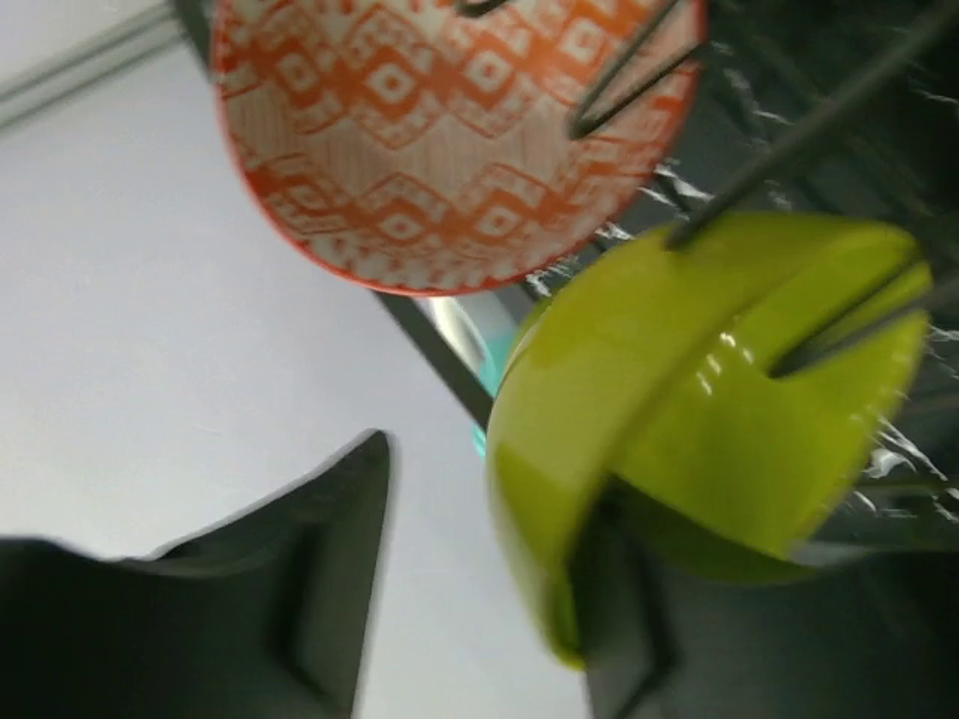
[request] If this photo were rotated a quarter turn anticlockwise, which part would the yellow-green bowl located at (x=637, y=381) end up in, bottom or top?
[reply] top
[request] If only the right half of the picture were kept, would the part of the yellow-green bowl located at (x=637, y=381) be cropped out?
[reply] no
